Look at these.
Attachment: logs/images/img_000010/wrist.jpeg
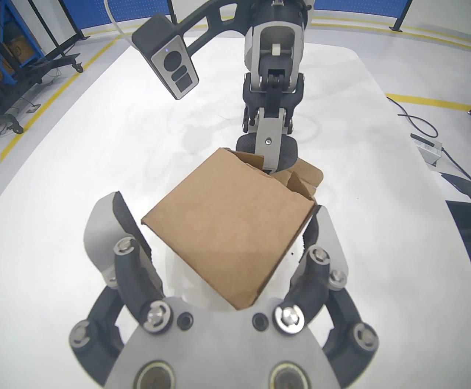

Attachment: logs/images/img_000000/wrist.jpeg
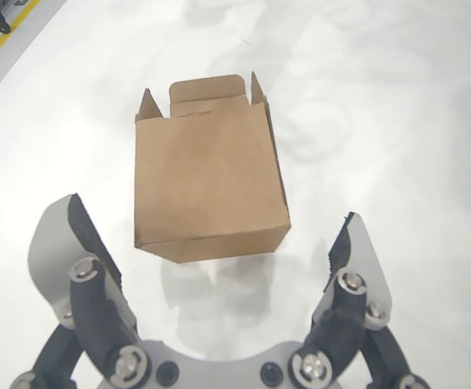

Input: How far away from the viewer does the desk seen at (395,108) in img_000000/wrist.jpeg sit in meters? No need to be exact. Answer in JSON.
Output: {"estimate_m": 0.24}
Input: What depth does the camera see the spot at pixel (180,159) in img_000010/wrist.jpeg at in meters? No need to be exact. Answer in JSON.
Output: {"estimate_m": 0.24}
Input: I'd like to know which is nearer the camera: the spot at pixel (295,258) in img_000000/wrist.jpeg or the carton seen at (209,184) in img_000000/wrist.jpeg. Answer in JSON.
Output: {"estimate": "carton seen at (209,184) in img_000000/wrist.jpeg"}
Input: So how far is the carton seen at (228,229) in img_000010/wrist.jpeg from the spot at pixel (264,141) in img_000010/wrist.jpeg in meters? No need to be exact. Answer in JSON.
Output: {"estimate_m": 0.09}
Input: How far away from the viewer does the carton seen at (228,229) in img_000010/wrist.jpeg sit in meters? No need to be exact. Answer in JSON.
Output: {"estimate_m": 0.11}
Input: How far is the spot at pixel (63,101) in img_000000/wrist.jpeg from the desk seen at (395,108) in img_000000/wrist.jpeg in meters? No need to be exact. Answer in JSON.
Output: {"estimate_m": 0.36}
